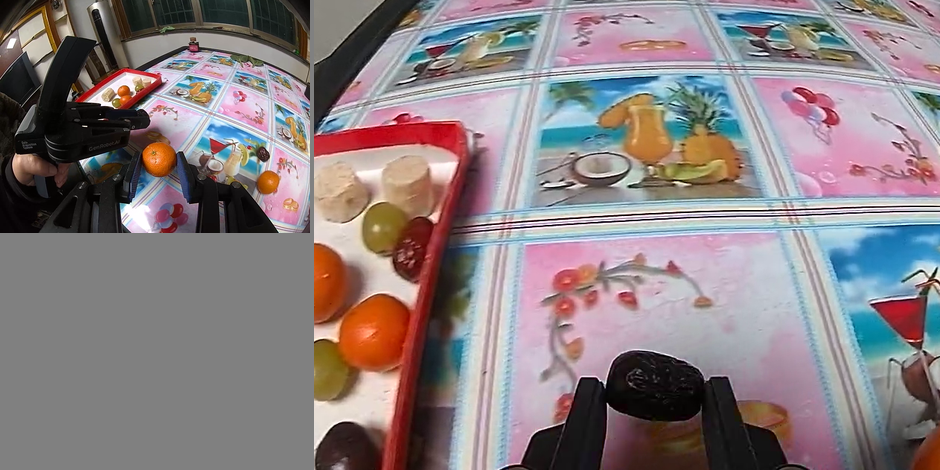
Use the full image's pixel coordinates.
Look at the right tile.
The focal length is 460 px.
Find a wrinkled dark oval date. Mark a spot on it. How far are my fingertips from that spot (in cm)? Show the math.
Where the fingertips would meet: pixel (651, 391), depth ≈ 13.1 cm
Wrinkled dark oval date: pixel (654, 395), depth ≈ 11.8 cm
Forward = object depth - fingertip depth = 11.8 - 13.1 = -1.3 cm
Right of the fingertips ≈ 0.1 cm
Down from the fingertips ≈ -0.2 cm
Straight-line distance = √(forward² + right² + down²) = √((-1.3)² + 0.1² + (-0.2)²) = 1.3 cm
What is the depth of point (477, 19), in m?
0.395
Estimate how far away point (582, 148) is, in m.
0.261
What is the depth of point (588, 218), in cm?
22.7
